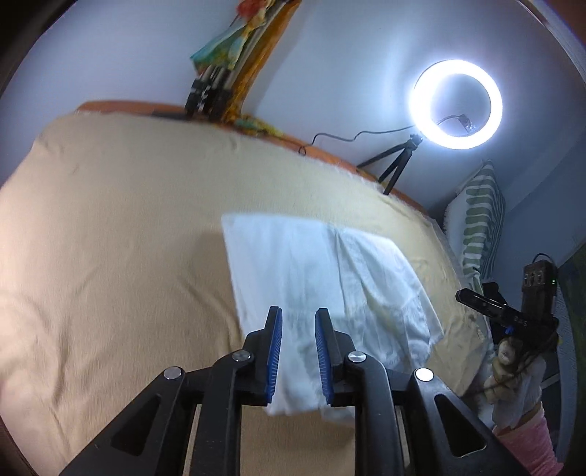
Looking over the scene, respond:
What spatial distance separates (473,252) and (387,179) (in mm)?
491

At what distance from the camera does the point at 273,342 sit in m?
0.086

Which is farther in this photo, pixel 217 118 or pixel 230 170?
pixel 217 118

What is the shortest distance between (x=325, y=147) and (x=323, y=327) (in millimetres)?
538

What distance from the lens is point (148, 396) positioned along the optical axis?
0.163 feet

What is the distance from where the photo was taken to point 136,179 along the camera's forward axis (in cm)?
19.9

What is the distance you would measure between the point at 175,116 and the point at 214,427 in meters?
0.426

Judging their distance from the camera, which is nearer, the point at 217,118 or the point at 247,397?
the point at 247,397

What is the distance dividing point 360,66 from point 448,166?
554 mm

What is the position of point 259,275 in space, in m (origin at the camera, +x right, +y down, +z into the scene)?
(-0.032, 0.020, 0.199)

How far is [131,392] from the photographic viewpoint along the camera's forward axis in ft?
0.343

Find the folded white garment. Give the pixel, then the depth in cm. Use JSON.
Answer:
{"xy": [322, 278], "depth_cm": 22.9}

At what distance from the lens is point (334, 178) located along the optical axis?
0.451 m

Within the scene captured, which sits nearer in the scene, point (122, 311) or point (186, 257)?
point (122, 311)

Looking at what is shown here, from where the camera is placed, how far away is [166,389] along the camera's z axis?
0.054 metres

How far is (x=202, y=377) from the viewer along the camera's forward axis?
0.224 feet

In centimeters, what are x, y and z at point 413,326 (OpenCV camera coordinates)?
(14.0, 8.7, 23.2)

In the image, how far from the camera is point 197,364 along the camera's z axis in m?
0.146
